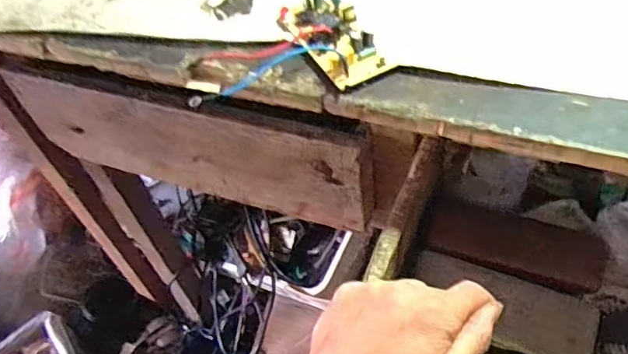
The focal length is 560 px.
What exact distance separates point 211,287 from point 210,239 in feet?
0.342

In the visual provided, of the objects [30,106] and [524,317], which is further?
[30,106]

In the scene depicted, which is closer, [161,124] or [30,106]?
[161,124]

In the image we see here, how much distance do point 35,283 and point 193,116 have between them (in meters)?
0.831

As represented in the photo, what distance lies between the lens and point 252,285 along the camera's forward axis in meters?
0.906

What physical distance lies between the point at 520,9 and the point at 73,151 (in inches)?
21.55

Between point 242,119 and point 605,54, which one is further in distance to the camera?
point 242,119

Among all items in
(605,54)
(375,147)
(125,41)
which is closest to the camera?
(605,54)

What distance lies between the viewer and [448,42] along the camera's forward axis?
1.398 ft

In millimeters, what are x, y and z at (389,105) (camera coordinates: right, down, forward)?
(54, -49, 396)

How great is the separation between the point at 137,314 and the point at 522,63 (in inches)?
39.25

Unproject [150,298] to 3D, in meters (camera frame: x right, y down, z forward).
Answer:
(-0.347, 0.259, 1.175)

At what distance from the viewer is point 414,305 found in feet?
1.088

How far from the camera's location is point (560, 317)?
44.2cm

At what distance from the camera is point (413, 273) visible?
46.8 cm

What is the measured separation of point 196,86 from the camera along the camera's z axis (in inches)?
17.83

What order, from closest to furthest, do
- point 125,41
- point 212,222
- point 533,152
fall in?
point 533,152 < point 125,41 < point 212,222

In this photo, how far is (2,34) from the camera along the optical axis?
488mm

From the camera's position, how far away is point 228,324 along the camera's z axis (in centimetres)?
99.3

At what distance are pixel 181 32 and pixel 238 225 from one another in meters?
0.548

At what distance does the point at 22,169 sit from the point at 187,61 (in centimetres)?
80.2

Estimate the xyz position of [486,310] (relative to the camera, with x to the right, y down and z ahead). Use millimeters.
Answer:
(113, 87, 354)

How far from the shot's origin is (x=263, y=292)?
898mm
